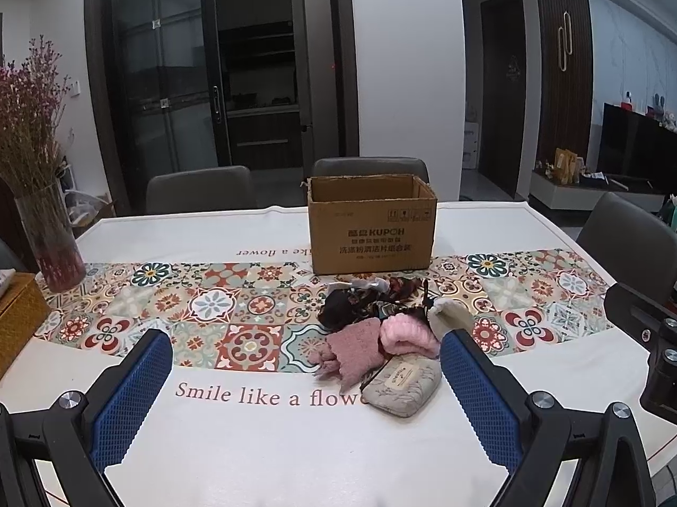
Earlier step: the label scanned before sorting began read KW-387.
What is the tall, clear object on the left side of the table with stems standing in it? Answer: It is a glass vase.
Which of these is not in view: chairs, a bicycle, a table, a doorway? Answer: Bicycle
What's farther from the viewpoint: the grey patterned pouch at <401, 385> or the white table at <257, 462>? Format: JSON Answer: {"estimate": "grey patterned pouch"}
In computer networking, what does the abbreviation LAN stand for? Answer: LAN stands for local area network.
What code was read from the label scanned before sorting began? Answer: The label read KW-387.
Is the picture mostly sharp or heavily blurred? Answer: Mostly sharp
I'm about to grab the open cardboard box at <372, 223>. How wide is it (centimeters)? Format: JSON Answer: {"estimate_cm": 22.7}
